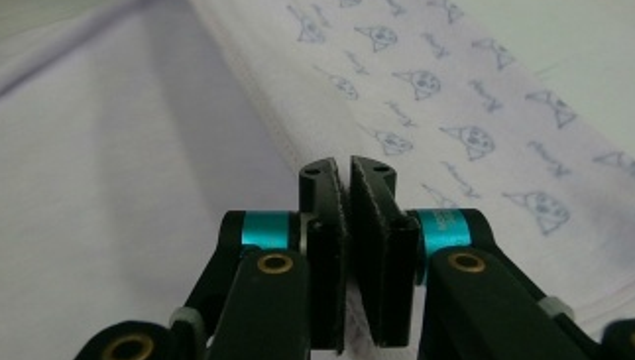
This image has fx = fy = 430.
Query: Which is at a greater distance from the camera, pixel (x=561, y=227) or pixel (x=423, y=20)?
Result: Pixel (x=423, y=20)
Query: So how far away from us is pixel (x=67, y=246) in this picture?
Result: 20.9 centimeters
Query: Along the viewing direction, how far away is pixel (x=10, y=359)?
Result: 17.8 centimeters
Query: I'm trying to figure out how much farther back pixel (x=179, y=81) is than pixel (x=580, y=227). Any idea?
Result: 6.6 centimeters
